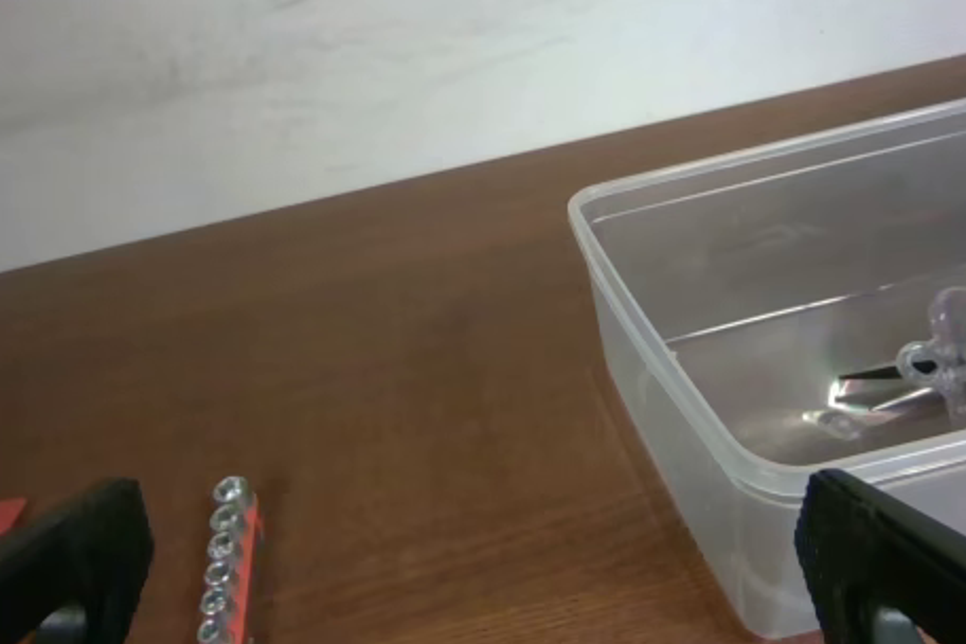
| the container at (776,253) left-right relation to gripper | right |
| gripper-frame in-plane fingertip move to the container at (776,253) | right by 0.15 m, down by 0.08 m |
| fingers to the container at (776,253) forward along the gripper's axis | 0.25 m |
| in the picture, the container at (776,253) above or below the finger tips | above |
